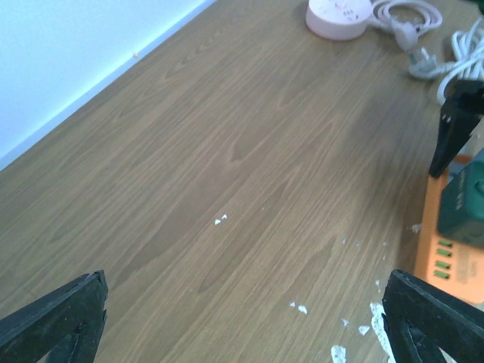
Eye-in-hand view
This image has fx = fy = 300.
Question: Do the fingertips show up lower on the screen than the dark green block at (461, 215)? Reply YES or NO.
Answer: YES.

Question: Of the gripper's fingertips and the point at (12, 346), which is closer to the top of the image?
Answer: The gripper's fingertips.

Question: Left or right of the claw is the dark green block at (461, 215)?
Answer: Right.

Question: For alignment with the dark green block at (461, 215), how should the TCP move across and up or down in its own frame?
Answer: 18.1 cm right, 5.5 cm down.

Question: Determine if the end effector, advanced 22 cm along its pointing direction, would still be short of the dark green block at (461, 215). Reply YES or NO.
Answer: NO.

